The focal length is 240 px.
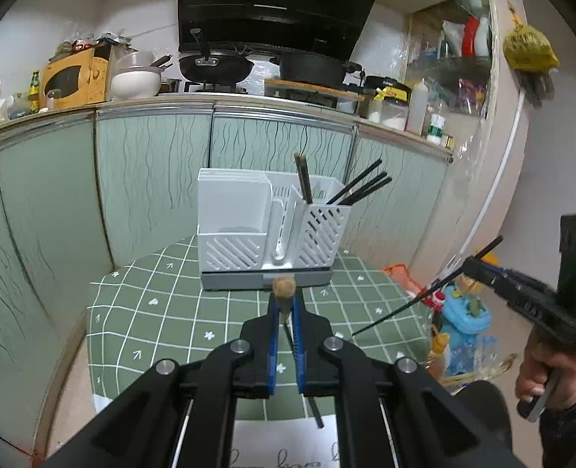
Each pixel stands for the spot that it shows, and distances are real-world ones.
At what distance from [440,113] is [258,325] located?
105.0 centimetres

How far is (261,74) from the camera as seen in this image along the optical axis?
105.3cm

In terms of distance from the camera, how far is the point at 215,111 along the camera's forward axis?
2.082 feet

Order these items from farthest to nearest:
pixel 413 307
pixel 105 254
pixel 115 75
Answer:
pixel 105 254 → pixel 115 75 → pixel 413 307

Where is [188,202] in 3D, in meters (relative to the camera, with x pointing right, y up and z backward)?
(-0.341, 0.111, -0.764)

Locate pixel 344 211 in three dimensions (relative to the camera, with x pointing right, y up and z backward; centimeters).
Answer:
(9.2, 3.7, -37.9)

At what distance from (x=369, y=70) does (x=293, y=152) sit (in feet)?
2.901

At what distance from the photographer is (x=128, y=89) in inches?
21.02

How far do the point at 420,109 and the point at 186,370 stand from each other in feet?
3.366

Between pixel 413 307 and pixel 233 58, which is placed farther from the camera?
pixel 233 58

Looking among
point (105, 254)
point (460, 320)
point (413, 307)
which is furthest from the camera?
point (105, 254)

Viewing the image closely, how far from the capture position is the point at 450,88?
759 mm

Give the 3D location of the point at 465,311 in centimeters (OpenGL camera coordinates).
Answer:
(70.4, -29.8, -71.2)

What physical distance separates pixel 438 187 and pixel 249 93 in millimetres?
1031

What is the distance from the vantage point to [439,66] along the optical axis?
0.778m

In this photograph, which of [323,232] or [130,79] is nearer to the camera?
[323,232]

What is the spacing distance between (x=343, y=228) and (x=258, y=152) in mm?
442

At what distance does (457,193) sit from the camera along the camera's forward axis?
74.7 centimetres

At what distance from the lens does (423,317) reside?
410 millimetres

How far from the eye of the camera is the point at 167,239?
82.4 cm

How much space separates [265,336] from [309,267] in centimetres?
34.1

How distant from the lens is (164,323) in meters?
0.299
